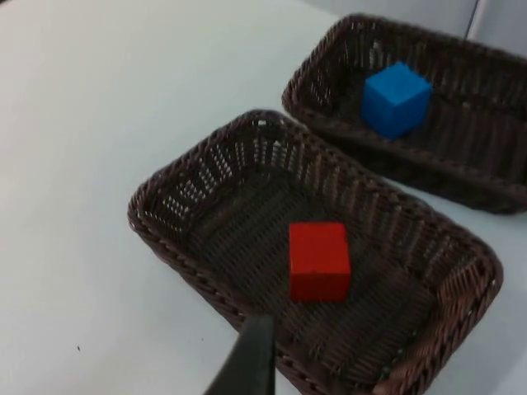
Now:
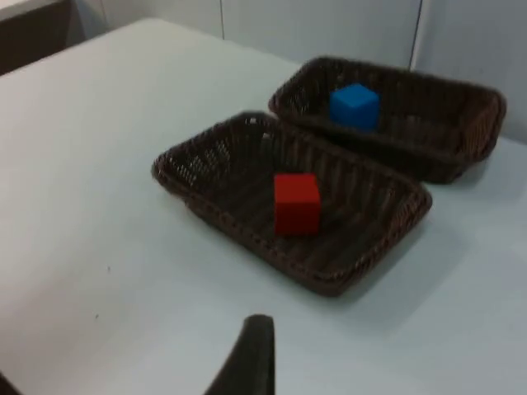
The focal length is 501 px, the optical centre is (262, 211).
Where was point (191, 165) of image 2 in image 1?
[182, 194]
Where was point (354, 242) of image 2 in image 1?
[392, 314]
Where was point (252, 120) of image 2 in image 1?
[261, 123]
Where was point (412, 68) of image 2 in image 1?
[473, 30]
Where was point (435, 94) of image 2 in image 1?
[503, 76]
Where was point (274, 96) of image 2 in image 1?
[290, 83]
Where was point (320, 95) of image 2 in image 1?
[349, 68]
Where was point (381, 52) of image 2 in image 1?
[432, 4]
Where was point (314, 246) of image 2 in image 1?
[340, 320]
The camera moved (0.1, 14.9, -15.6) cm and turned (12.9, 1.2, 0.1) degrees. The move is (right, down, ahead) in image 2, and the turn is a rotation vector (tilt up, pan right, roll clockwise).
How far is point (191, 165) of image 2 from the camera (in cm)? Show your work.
Match in image 1: (182, 194)
Lens distortion: small
With the camera's turn undone = (182, 194) rotated by (-12.9, -1.2, -0.1) degrees = (170, 308)
Parallax in y = 308 - 165 = 143 px
Pixels from centre = 308 - 211 = 97 px
Depth = (focal length · move down - pixels from centre · move ahead) / parallax = (501 · 14.9 - 97 · (-15.6)) / 143 = (7464.9 - (-1513.2)) / 143 = 8978.1 / 143 = 62.8 cm
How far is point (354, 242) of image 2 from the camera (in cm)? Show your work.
Match in image 1: (392, 314)
Lens distortion: small
With the camera's turn undone = (392, 314) rotated by (-12.9, -1.2, -0.1) degrees = (391, 438)
Parallax in y = 438 - 242 = 196 px
Pixels from centre = 438 - 211 = 227 px
Depth = (focal length · move down - pixels from centre · move ahead) / parallax = (501 · 14.9 - 227 · (-15.6)) / 196 = (7464.9 - (-3541.2)) / 196 = 11006.1 / 196 = 56.2 cm
